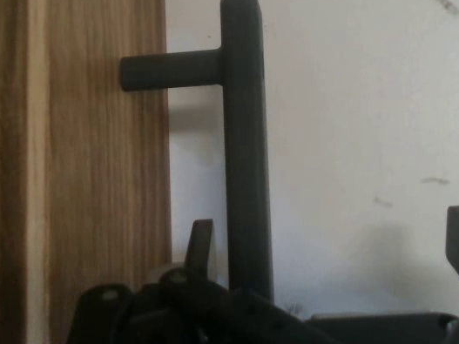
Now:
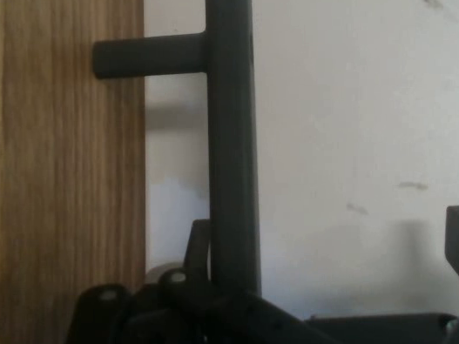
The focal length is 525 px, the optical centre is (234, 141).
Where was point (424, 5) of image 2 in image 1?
[444, 12]
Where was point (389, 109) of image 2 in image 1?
[411, 110]
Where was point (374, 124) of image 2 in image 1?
[397, 124]
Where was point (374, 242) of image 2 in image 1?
[398, 234]
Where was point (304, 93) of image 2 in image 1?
[331, 95]
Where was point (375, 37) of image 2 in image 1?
[398, 43]
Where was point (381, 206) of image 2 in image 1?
[403, 201]
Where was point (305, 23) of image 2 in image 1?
[331, 29]
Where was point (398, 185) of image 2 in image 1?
[420, 181]
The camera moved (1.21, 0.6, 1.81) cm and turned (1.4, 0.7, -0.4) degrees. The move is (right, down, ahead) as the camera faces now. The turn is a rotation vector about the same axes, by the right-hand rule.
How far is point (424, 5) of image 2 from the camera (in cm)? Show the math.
Match in image 1: (444, 12)
Lens distortion: small
With the camera's turn undone = (444, 12) rotated by (-1.4, -0.7, 0.4) degrees = (436, 28)
Parallax in y = 28 − 5 = 23 px
Pixels from centre = 28 − 141 = -113 px
Depth = (focal length × move down − pixels from centre × move ahead) / parallax = (525 × 0.6 − (-113) × 1.81) / 23 = (315 − (-204.53)) / 23 = 519.53 / 23 = 22.6 cm
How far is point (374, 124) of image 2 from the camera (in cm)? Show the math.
Match in image 1: (397, 124)
Lens distortion: small
With the camera's turn undone = (397, 124) rotated by (-1.4, -0.7, 0.4) degrees = (390, 138)
Parallax in x = 390 − 374 = 16 px
Pixels from centre = 390 − 234 = 156 px
Depth = (focal length × move right − pixels from centre × move ahead) / parallax = (525 × 1.21 − 156 × 1.81) / 16 = (635.25 − 282.36) / 16 = 352.89 / 16 = 22.1 cm
